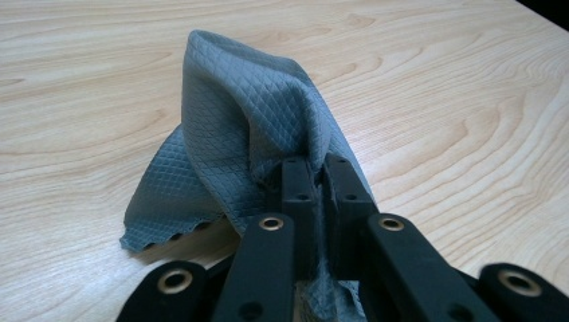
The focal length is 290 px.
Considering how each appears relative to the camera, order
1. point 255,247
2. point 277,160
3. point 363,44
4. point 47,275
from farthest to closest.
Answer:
1. point 363,44
2. point 47,275
3. point 277,160
4. point 255,247

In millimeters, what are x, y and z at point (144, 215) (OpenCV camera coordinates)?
(-62, 24, 129)

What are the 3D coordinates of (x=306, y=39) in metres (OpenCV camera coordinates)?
(0.023, -0.118, 0.282)

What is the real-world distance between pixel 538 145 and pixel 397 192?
0.158 m

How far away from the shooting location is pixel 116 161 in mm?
170

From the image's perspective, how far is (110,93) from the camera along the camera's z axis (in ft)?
0.657

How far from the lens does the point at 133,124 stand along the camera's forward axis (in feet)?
0.618

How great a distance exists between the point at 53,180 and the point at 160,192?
0.084 m

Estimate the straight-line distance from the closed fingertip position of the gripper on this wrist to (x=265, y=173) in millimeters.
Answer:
18

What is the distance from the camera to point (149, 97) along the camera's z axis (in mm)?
204

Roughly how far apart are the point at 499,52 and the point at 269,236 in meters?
0.403

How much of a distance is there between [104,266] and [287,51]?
21.7 cm

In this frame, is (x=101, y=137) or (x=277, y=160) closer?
(x=277, y=160)

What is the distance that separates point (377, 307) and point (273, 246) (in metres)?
0.029

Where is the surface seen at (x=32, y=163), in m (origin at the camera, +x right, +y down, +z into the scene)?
(-0.140, 0.001, 0.161)

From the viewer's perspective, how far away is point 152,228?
131 millimetres

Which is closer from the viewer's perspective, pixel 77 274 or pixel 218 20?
pixel 77 274

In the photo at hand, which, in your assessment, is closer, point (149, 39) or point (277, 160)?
point (277, 160)

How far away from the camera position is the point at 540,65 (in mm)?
339

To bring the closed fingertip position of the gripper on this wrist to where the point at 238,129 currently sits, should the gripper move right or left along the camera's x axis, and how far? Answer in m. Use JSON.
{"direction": "left", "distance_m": 0.027}

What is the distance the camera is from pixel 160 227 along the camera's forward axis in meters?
0.132

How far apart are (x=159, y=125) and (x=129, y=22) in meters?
0.124

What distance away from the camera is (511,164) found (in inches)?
9.05

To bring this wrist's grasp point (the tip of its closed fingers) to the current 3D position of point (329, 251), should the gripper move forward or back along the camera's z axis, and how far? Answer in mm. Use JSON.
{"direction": "back", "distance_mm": 28}

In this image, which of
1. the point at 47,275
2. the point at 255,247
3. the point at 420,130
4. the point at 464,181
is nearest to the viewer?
the point at 255,247

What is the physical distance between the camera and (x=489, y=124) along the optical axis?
255mm

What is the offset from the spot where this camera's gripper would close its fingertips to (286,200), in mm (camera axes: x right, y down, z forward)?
(-10, 4, -34)
